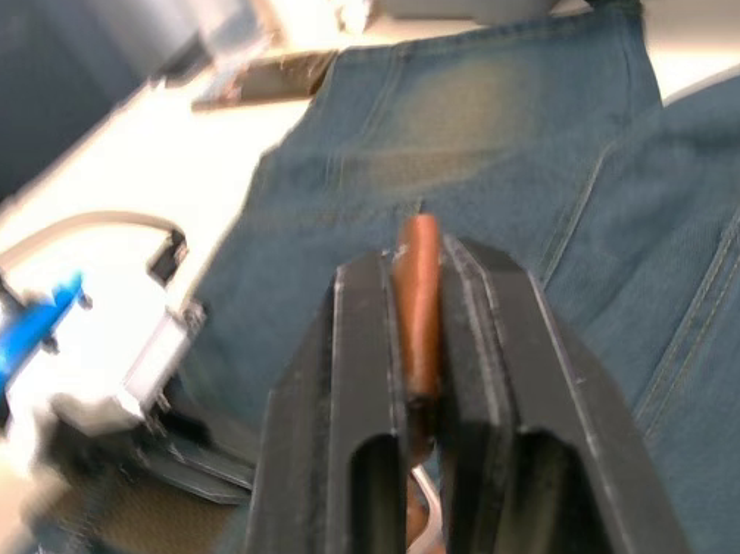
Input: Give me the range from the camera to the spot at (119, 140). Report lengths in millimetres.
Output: ~669 mm
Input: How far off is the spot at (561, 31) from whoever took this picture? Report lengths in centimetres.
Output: ~45.0 cm
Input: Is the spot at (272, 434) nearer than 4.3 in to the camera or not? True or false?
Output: true
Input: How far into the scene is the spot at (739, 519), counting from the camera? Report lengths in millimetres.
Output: ~194 mm
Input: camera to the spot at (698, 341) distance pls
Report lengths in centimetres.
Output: ~23.5 cm
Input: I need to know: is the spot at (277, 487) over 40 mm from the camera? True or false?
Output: true
